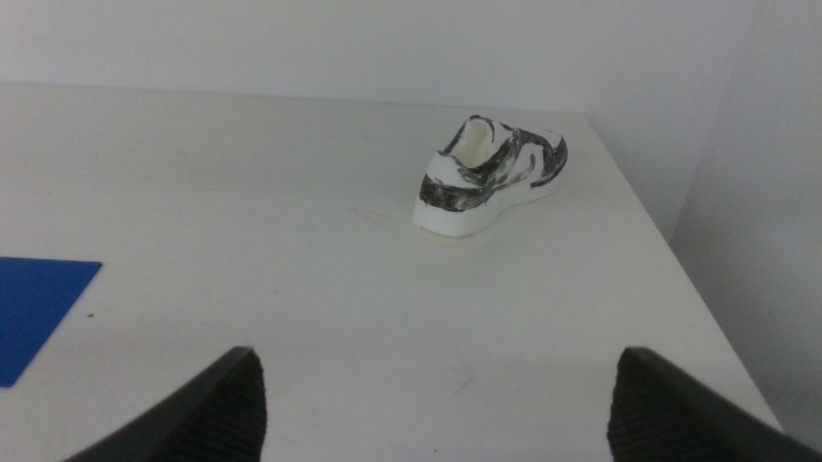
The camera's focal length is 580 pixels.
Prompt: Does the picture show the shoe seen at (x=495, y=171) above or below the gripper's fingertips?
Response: above

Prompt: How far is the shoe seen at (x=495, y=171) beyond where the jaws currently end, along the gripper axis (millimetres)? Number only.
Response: 313

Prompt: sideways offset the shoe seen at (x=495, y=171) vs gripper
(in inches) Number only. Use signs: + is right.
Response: +2.1

